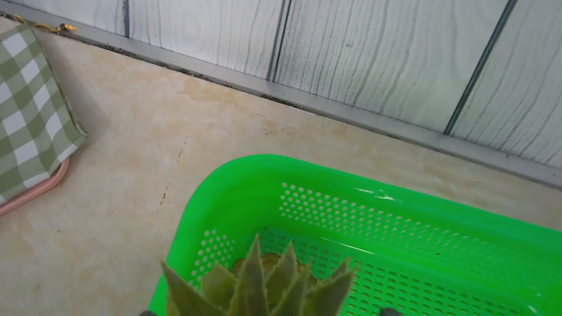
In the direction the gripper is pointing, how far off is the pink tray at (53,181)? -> 19cm
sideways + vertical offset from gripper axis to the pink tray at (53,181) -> Left: 25cm, down: 6cm
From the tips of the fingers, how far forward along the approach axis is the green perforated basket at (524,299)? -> 11cm
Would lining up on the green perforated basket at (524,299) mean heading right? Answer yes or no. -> Yes
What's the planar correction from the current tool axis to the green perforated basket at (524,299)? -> Right: 24cm, down: 13cm
